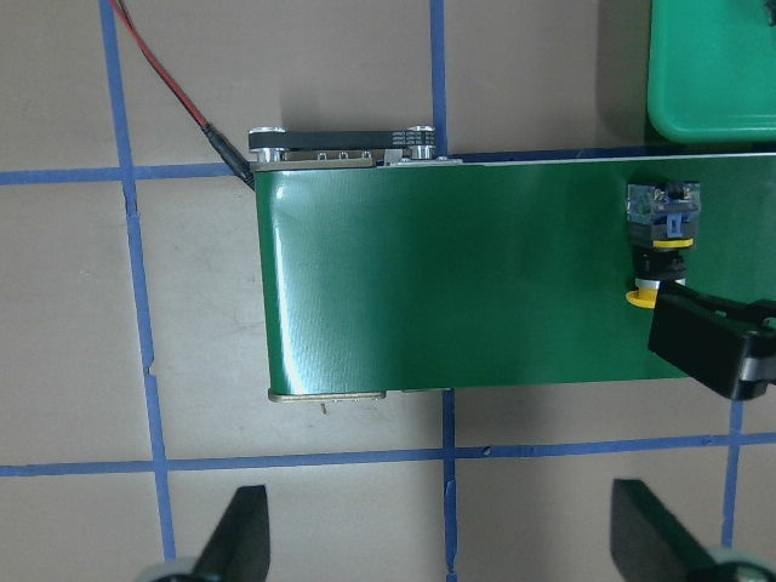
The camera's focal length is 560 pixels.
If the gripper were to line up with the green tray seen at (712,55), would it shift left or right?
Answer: right
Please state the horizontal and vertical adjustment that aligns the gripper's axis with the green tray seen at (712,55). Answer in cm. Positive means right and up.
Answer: 22.1, 20.3
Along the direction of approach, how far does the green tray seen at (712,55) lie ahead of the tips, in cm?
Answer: 27.8
